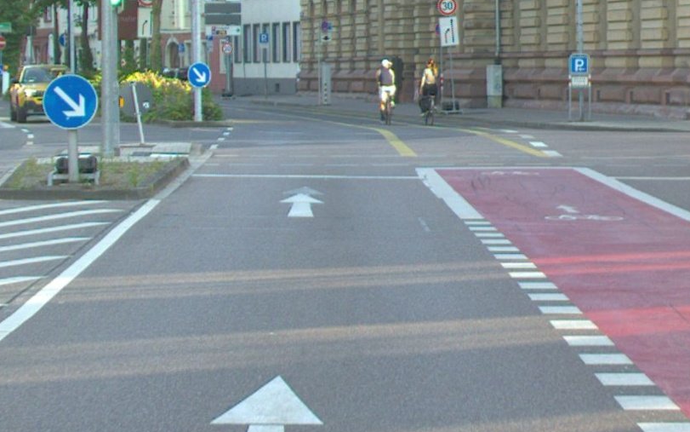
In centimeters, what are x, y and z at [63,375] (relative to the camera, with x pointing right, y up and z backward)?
(-131, -74, -1368)

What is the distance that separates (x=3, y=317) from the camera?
16514 millimetres

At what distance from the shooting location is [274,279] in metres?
19.4

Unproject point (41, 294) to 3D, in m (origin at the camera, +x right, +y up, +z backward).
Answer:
(-1.85, -0.47, -17.86)

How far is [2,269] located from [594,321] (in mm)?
5153

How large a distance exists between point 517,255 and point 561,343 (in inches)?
264

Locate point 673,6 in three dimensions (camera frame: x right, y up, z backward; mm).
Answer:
(8729, 5521, -77078)

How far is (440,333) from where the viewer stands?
52.3 feet

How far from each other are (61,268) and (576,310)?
176 inches

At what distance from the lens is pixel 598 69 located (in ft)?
243

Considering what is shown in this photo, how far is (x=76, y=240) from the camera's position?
75.5ft

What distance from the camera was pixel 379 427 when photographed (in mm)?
11875

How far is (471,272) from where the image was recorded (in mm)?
20388

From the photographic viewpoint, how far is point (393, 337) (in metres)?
15.7

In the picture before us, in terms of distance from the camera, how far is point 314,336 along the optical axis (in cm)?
1563

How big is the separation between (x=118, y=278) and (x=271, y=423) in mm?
7618

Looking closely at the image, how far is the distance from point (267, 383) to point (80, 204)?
14.9 meters

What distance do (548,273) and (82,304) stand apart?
4175 millimetres
